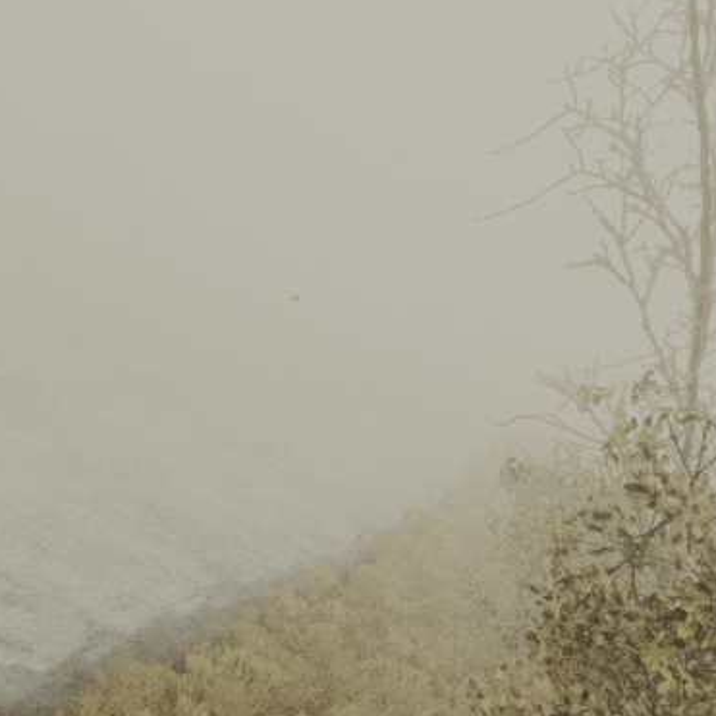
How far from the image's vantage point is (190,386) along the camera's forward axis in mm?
22203

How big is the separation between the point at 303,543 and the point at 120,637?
5261mm

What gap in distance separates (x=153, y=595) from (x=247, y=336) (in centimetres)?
2573

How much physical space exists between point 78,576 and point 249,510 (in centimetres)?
500

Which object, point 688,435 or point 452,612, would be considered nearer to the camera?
point 688,435

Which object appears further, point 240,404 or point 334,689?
point 240,404

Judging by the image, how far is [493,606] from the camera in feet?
41.4

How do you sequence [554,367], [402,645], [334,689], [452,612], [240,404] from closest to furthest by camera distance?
[334,689]
[402,645]
[452,612]
[240,404]
[554,367]

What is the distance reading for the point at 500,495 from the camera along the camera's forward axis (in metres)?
19.6

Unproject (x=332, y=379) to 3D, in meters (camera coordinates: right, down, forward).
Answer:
(-1.37, 1.15, 31.21)

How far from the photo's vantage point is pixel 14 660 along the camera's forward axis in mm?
7214

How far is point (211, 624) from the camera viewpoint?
918 centimetres

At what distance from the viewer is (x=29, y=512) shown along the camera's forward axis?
10878 mm

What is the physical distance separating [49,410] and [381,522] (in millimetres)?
9273

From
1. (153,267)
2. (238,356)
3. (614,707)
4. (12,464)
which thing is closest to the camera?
(614,707)

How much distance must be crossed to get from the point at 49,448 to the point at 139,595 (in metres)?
5.94

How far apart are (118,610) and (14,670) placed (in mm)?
1872

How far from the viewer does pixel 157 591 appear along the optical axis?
31.4 ft

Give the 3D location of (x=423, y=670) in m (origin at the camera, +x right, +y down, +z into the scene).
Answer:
(0.99, 4.90, 9.60)
